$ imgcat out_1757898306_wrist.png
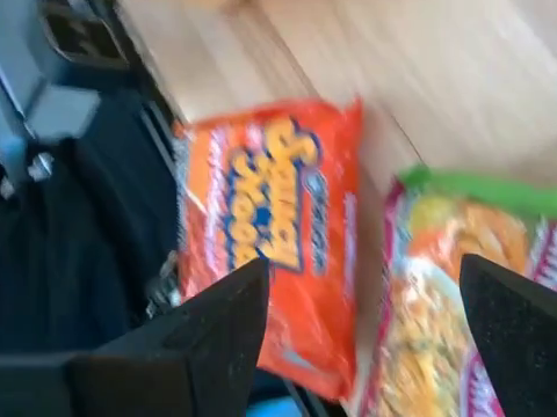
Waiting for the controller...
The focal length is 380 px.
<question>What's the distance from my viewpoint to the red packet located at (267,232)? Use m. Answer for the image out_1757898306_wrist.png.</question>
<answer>about 0.199 meters</answer>
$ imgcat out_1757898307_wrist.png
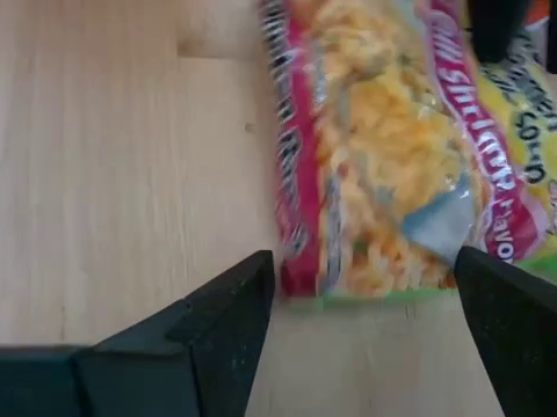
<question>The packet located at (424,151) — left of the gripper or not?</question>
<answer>nope</answer>
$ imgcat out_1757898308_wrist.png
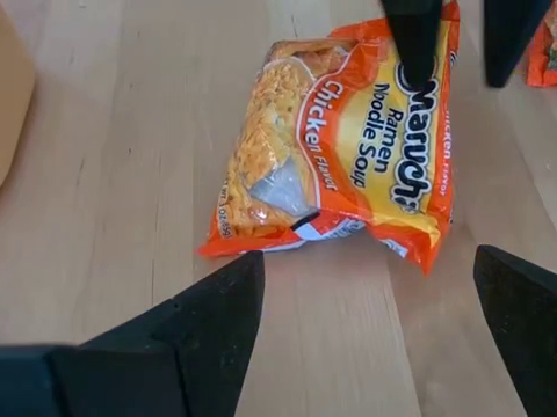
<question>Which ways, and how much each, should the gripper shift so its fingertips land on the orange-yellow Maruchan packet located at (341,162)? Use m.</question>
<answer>0.005 meters left, 0.015 meters up, 0.069 meters forward</answer>
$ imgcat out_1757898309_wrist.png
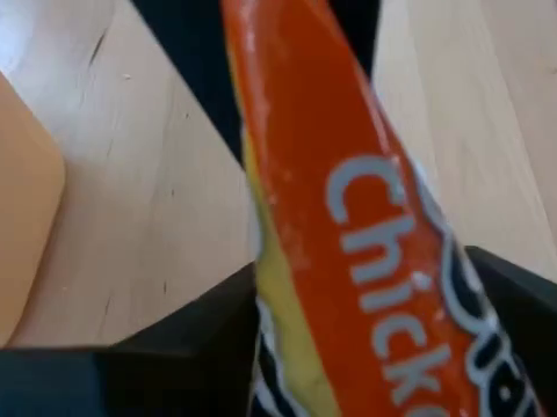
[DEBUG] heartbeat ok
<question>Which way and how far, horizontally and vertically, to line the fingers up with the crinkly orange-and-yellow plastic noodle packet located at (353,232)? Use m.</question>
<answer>0.007 meters left, 0.032 meters up</answer>
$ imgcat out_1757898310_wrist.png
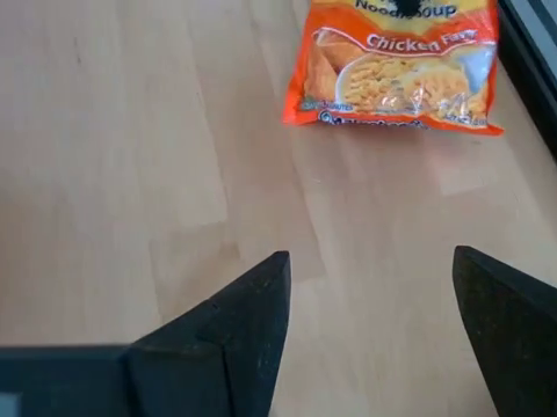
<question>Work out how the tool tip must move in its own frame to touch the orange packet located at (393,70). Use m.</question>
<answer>0.030 meters right, 0.053 meters up, 0.160 meters forward</answer>
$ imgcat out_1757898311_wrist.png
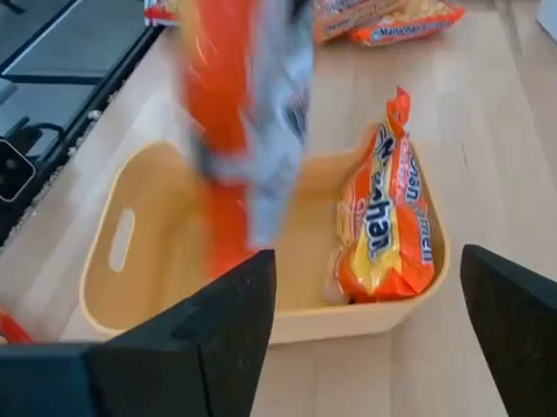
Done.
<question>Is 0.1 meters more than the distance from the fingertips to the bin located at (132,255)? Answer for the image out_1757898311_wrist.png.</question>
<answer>nope</answer>
